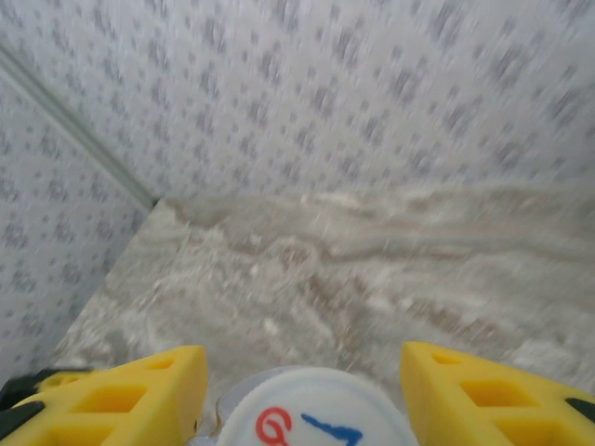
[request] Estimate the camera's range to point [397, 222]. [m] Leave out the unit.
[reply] 0.537
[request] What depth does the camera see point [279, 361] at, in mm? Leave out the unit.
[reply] 467
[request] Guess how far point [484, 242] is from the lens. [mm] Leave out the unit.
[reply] 459
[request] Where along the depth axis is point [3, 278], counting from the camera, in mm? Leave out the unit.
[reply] 652
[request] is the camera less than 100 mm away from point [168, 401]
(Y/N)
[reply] Y
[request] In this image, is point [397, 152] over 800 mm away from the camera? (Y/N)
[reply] N
